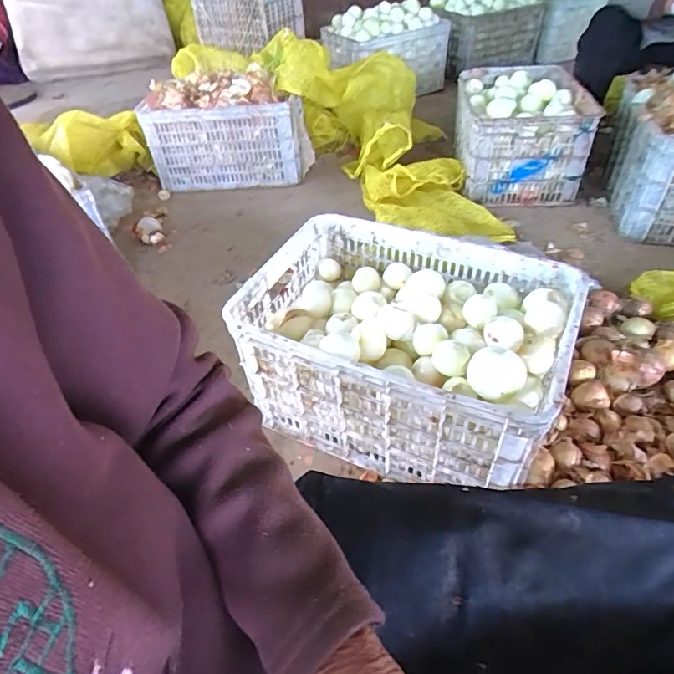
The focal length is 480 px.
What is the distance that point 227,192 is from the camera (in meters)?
1.696

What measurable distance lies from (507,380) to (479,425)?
0.234 feet

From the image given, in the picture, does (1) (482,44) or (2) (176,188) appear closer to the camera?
(2) (176,188)

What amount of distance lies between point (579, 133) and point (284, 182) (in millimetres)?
913

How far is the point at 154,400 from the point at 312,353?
1.529ft

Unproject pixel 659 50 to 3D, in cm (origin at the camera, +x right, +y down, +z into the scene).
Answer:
(87.6, -77.8, 130.1)

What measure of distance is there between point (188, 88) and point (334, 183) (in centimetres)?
59.3

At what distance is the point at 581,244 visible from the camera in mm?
1244

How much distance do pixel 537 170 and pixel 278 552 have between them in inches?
53.66

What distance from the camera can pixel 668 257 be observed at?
113.5cm

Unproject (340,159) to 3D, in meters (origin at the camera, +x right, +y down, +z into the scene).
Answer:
(0.014, -0.677, 1.825)

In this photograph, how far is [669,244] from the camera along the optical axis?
48.60 inches

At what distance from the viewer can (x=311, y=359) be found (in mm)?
725

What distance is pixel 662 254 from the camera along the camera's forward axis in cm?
115.9

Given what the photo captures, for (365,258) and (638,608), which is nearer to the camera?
(638,608)

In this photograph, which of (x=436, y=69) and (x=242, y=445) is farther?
(x=436, y=69)

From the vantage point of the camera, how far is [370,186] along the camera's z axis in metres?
1.444

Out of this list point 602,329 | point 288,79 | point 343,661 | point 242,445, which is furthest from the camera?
point 288,79

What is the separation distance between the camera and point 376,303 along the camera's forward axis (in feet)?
2.799

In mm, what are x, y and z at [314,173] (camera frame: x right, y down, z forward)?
(-80, -569, 1668)

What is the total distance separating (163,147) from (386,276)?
110.7 centimetres

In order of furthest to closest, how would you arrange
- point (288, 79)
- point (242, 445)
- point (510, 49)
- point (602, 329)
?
point (510, 49) → point (288, 79) → point (602, 329) → point (242, 445)

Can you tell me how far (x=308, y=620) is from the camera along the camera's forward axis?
0.204m
